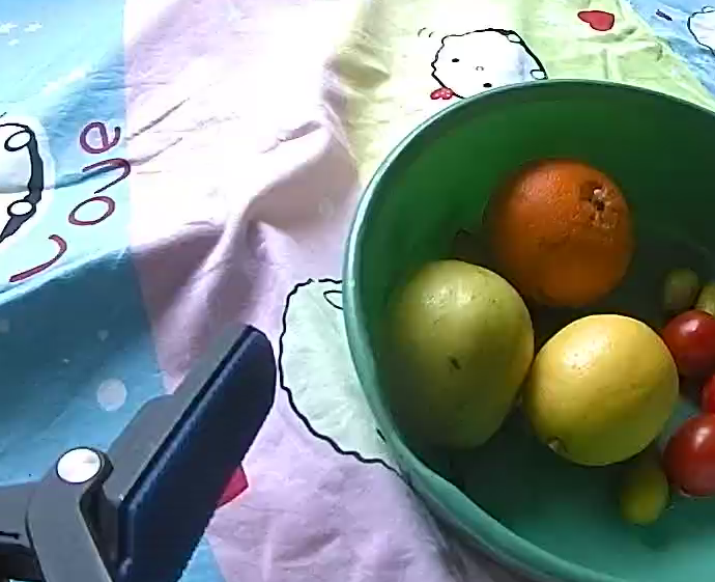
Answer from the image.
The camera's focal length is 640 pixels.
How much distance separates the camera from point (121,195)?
~10.6 in
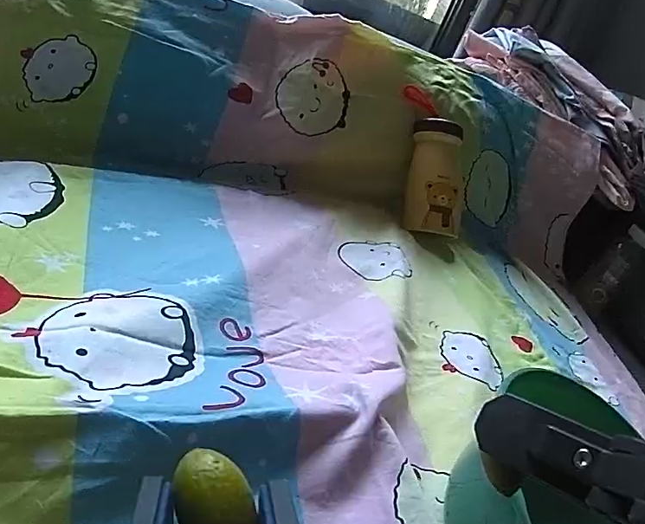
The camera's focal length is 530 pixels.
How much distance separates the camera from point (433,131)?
~23.7 in
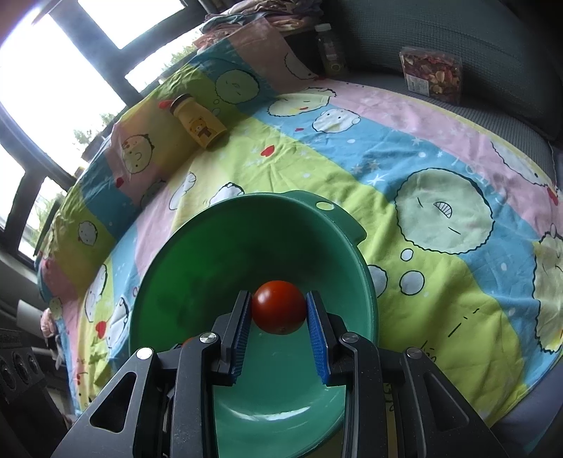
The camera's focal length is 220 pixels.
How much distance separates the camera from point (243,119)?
~17.2 in
